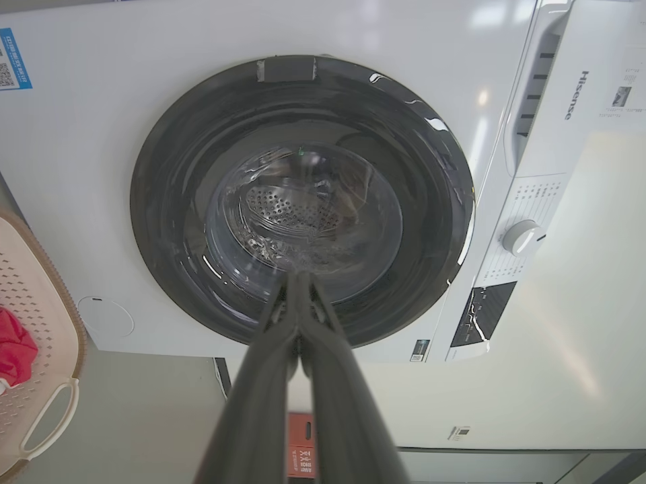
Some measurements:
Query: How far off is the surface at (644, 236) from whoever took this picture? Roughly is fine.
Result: Approximately 0.74 m.
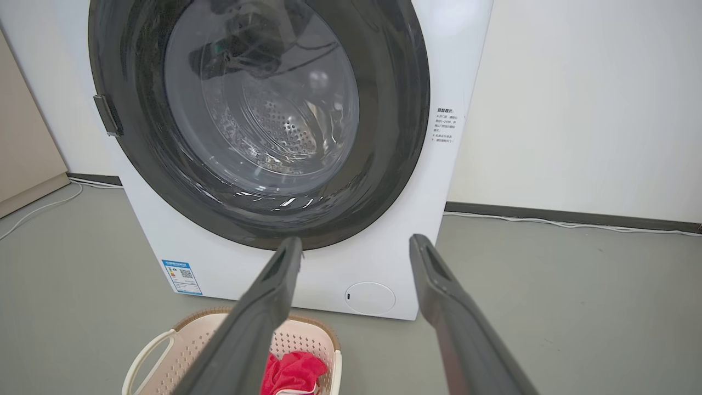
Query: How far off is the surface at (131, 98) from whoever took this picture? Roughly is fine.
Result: Approximately 0.42 m.
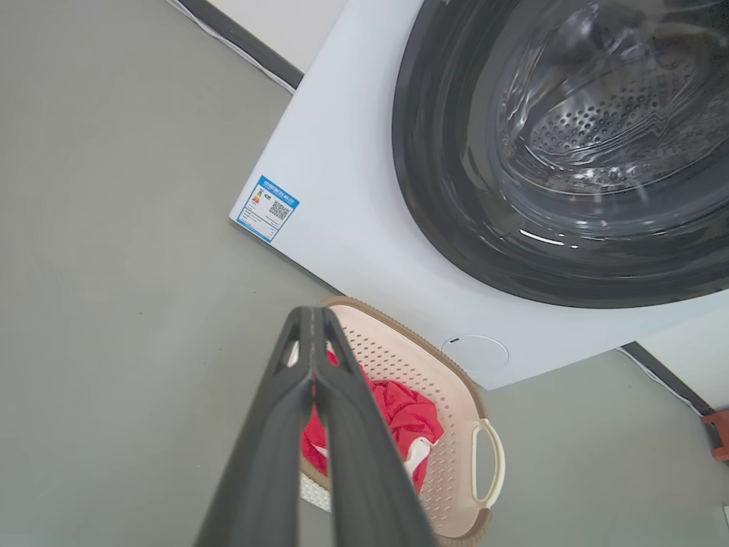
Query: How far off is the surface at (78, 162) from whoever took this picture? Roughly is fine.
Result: Approximately 0.51 m.
